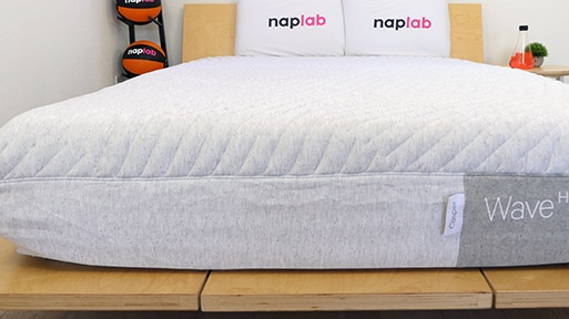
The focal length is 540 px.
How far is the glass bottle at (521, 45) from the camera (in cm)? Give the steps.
Opposite edges: (527, 24), (520, 70)
Actual size ~ 25.0 cm
Size in pixels = sqrt((527 - 520)**2 + (70 - 24)**2) = 47 px
Distance from the camera = focal length * actual size / size in pixels = 540 * 25.0 / 47 = 287.2 cm
